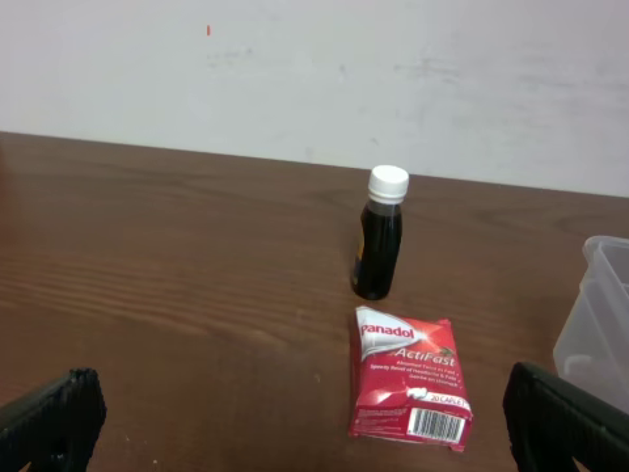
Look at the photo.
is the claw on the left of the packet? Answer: yes
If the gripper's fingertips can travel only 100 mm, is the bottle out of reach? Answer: yes
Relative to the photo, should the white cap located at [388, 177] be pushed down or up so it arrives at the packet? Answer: down
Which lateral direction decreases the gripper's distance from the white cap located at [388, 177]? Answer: right
